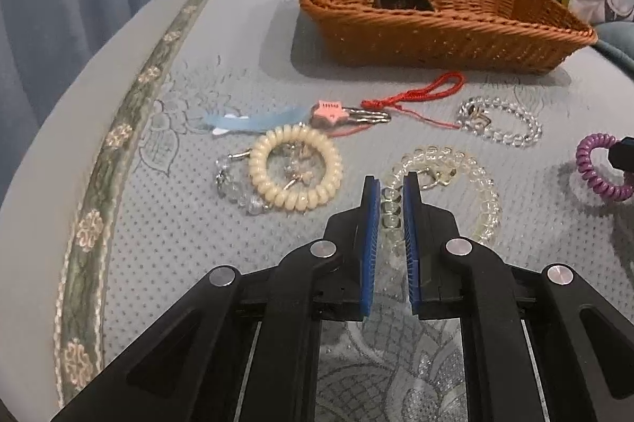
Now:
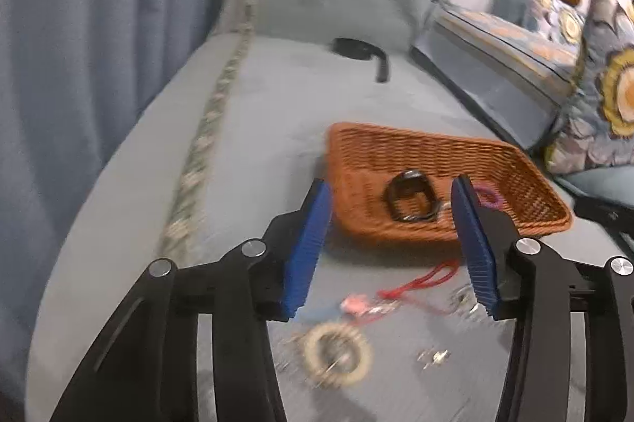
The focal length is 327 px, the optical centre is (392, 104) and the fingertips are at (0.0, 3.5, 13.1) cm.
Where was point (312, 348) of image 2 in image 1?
[265, 159]
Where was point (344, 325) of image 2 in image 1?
[309, 129]
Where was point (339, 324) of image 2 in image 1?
[302, 128]
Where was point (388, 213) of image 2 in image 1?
[372, 7]
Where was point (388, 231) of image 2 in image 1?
[368, 14]
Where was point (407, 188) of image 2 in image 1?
[398, 1]
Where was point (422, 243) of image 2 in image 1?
[413, 30]
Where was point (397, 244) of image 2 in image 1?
[384, 40]
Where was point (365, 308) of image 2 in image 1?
[343, 115]
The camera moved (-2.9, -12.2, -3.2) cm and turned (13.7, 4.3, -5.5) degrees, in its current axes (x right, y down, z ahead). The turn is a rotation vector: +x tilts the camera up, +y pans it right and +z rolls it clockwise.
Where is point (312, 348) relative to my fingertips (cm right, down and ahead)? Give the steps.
Match in image 1: (265, 159)
Lens distortion: too large to triangulate
Depth ≈ 19.4 cm
Right of the camera ≈ -6.2 cm
Down from the camera ≈ 18.8 cm
Offset = (right, down, depth) - fingertips = (-6.2, 18.8, 19.4) - (0.0, 3.5, 13.1) = (-6.2, 15.3, 6.3) cm
Would the fingertips close on that exact spot? no
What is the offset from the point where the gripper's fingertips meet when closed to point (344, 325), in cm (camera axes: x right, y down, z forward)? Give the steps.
Match in image 1: (309, 129)
Lens distortion: too large to triangulate
Depth ≈ 21.5 cm
Right of the camera ≈ -3.8 cm
Down from the camera ≈ 17.7 cm
Offset = (right, down, depth) - fingertips = (-3.8, 17.7, 21.5) - (0.0, 3.5, 13.1) = (-3.8, 14.2, 8.4) cm
Would the fingertips close on that exact spot? no
